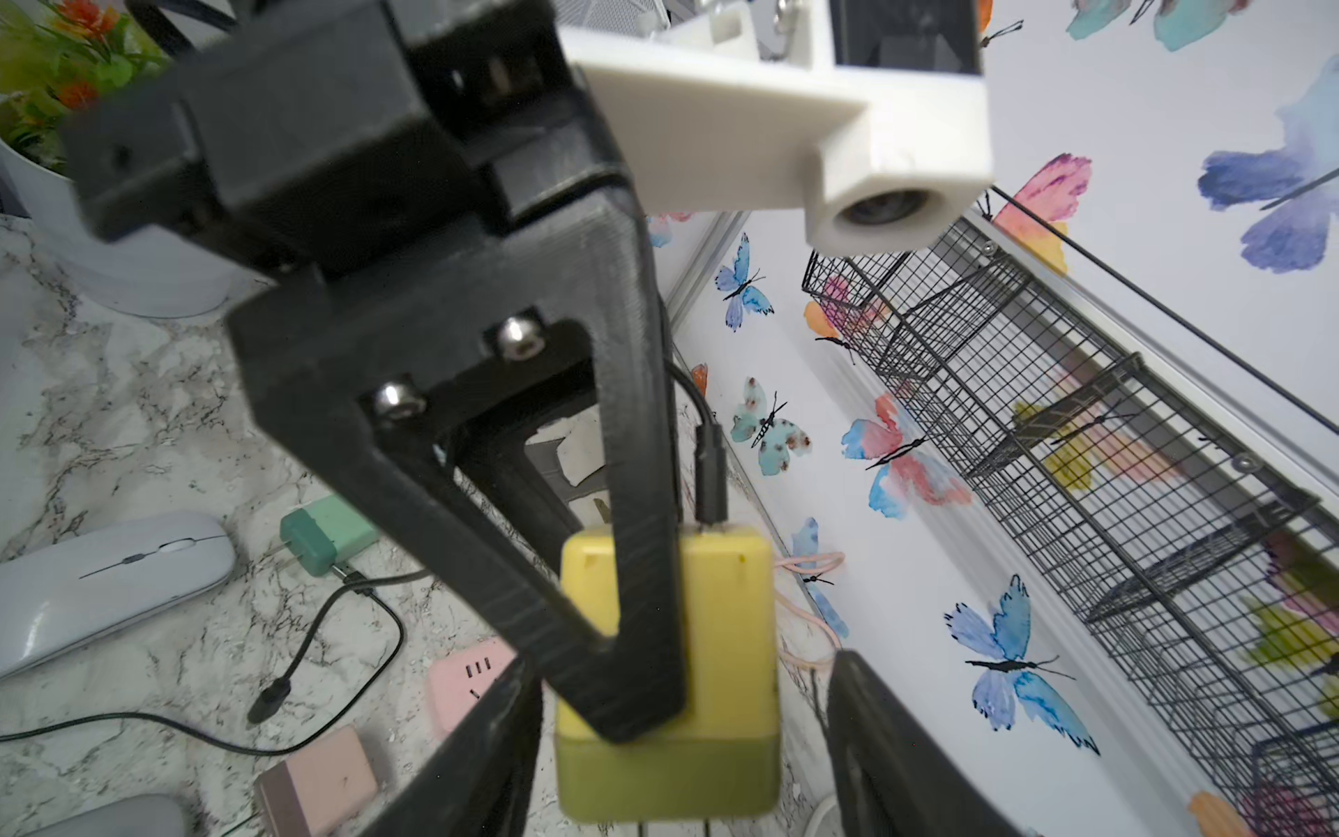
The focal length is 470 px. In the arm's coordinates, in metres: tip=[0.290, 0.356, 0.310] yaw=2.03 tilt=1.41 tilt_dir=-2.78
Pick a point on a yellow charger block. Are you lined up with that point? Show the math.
Yellow charger block: pixel (699, 768)
Where the gripper would land if lowered vertically: (675, 683)
Gap right in the picture ≈ -0.001 m
Gap up in the picture ≈ -0.016 m
Picture right, in the arm's axes = (cos(yaw), sin(yaw)) = (cos(2.03), sin(2.03)) = (-0.443, 0.896)
Picture up, in the arm's axes = (-sin(yaw), cos(yaw)) = (-0.896, -0.443)
Move = gap right · picture right + gap up · picture up = -0.001 · (-0.443, 0.896) + (-0.016) · (-0.896, -0.443) = (0.015, 0.006) m
Goal = tip + move = (0.290, 0.356) + (0.015, 0.006) = (0.305, 0.362) m
Length of the move = √(0.015² + 0.006²) = 0.016 m
Lined up (within 0.02 m)? 0.016 < 0.02, so yes
